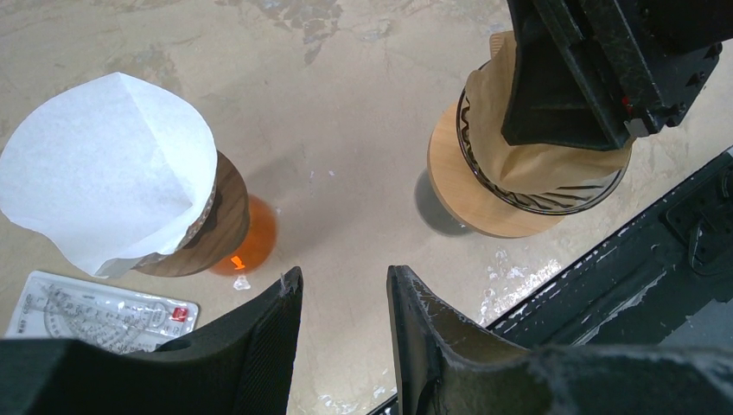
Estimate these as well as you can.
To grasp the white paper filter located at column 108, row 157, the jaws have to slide left.
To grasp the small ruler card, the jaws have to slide left.
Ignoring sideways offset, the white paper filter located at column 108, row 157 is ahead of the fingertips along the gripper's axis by 9 cm.
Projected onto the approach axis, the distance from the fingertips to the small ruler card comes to 9 cm.
